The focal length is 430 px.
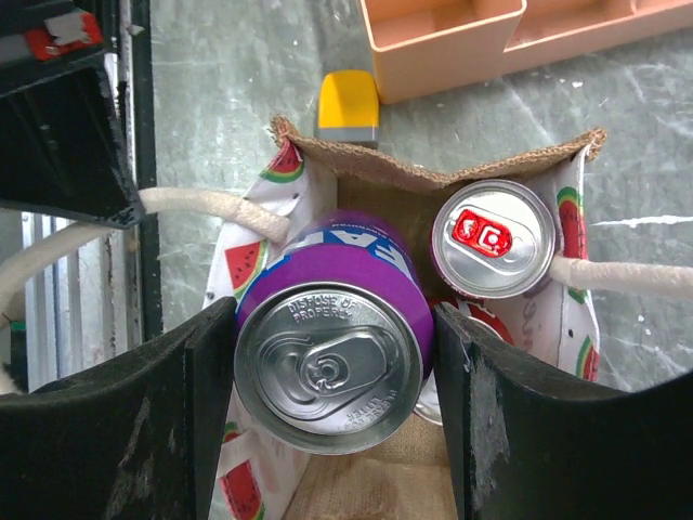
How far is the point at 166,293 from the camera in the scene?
1.112ft

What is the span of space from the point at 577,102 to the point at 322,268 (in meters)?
0.27

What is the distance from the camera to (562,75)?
304mm

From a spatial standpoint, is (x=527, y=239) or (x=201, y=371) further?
(x=527, y=239)

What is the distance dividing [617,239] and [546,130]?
93 mm

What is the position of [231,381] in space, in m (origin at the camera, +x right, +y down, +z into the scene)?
(-0.037, 0.037, 0.128)

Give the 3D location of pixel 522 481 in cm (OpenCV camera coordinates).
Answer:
(2.8, 3.7, 7.0)

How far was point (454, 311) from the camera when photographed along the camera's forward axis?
130 mm

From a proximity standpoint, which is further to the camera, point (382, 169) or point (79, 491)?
point (382, 169)

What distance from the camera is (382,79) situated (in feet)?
0.89

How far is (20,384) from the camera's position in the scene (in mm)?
352

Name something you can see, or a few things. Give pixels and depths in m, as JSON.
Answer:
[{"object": "red-tabbed can", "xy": [495, 238], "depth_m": 0.179}, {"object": "purple can", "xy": [330, 363], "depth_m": 0.122}, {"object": "canvas bag", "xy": [433, 178], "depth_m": 0.170}]

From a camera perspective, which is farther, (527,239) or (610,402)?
(527,239)

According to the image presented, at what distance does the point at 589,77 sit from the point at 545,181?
0.17 m

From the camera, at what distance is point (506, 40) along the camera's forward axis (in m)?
0.25

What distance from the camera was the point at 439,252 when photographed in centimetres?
18.4

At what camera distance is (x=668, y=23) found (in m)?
0.28

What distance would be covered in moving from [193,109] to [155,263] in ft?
0.43
